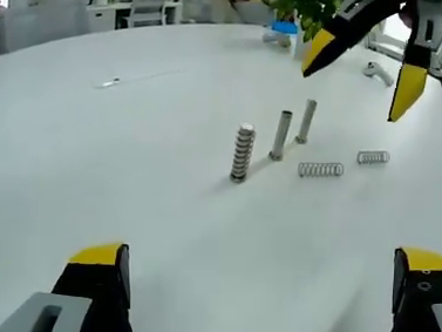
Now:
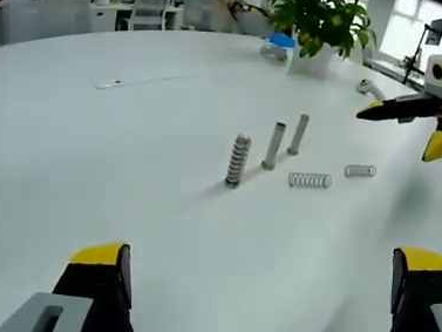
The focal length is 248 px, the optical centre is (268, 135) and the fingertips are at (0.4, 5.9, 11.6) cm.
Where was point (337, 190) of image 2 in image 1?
[349, 178]
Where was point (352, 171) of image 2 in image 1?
[365, 158]
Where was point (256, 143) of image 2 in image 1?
[260, 134]
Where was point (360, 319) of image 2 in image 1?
[374, 316]
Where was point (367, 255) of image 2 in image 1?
[378, 245]
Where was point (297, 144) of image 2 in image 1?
[305, 132]
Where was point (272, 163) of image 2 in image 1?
[280, 153]
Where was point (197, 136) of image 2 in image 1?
[200, 130]
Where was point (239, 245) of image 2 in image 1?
[247, 244]
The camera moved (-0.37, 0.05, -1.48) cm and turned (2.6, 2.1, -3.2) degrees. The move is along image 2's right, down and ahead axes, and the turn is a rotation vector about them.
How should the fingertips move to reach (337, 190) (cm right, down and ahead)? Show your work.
Match in image 1: (349, 178)
Lens distortion: small
With the camera's turn undone = (349, 178) rotated by (-2.6, -2.1, 3.2) degrees = (337, 193)
Shift in y = 193 - 190 = 3 px, too small to triangulate
Depth ≈ 29.8 cm
Right of the camera ≈ 8.7 cm
Down from the camera ≈ 6.8 cm
From the fingertips = (right, down, depth) - fingertips = (8.7, 6.8, 29.8) - (0.4, 5.9, 11.6) = (8.3, 0.9, 18.2) cm
If I closed now, would that point be between the fingertips? no
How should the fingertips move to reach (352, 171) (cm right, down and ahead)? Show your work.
Match in image 1: (365, 158)
Lens distortion: small
With the camera's turn undone = (365, 158) rotated by (-2.6, -2.1, 3.2) degrees = (353, 174)
Shift in y = 174 - 171 = 3 px, too small to triangulate
Depth ≈ 33.1 cm
Right of the camera ≈ 11.7 cm
Down from the camera ≈ 5.0 cm
From the fingertips = (right, down, depth) - fingertips = (11.7, 5.0, 33.1) - (0.4, 5.9, 11.6) = (11.3, -0.9, 21.5) cm
If I closed now, would that point be between the fingertips? no
